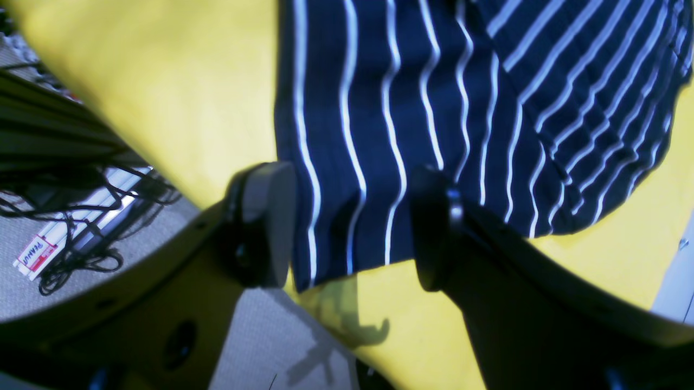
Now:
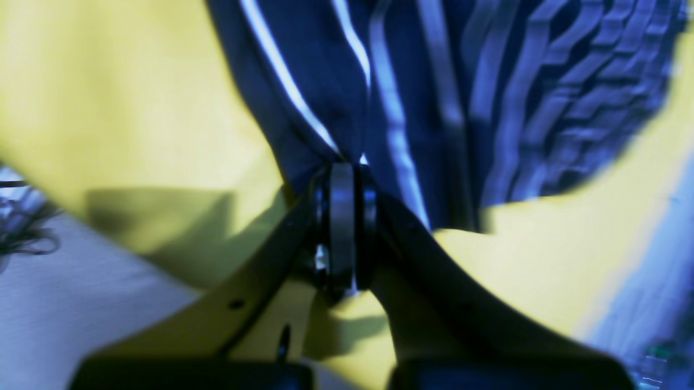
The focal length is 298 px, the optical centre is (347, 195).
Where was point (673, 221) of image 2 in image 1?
out of view
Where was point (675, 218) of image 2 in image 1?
out of view
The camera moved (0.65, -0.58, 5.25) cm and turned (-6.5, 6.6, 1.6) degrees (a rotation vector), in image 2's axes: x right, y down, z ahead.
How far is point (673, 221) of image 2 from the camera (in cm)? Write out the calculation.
In image 1: out of view, so can't triangulate
Depth by eye: about 43.3 cm
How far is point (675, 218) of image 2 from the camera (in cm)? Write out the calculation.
In image 1: out of view, so can't triangulate
Depth by eye: about 43.7 cm
